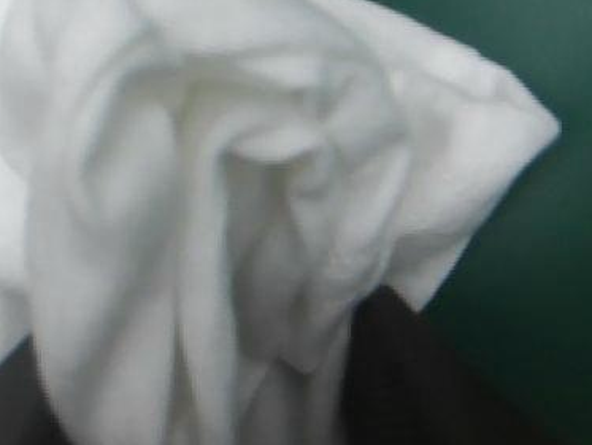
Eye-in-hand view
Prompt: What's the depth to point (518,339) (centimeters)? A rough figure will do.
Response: 11 centimeters

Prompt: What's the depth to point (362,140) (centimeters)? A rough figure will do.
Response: 11 centimeters

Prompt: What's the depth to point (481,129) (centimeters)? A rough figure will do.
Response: 11 centimeters

